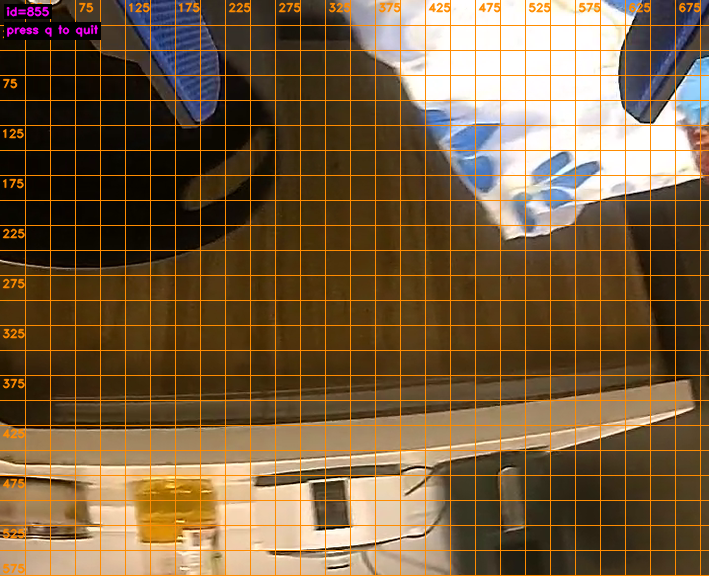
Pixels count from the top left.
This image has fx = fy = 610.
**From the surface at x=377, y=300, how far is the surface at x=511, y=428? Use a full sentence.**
The estimated distance from the surface at x=511, y=428 to the surface at x=377, y=300 is 255 millimetres.

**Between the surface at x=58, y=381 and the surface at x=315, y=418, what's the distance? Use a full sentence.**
Between the surface at x=58, y=381 and the surface at x=315, y=418, the distance is 353 millimetres.

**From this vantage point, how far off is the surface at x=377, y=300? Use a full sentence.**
The estimated depth of the surface at x=377, y=300 from the camera is 853 millimetres.

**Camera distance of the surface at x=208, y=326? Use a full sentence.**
The image puts the surface at x=208, y=326 at a depth of 808 millimetres.

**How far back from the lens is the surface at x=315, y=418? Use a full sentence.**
The distance between the camera and the surface at x=315, y=418 comes out to 786 millimetres.

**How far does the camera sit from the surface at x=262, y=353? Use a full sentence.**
From the lens, the surface at x=262, y=353 is about 806 millimetres away.

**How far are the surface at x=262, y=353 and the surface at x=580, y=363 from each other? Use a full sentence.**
Measured in 3D, the distance from the surface at x=262, y=353 to the surface at x=580, y=363 is 462 millimetres.

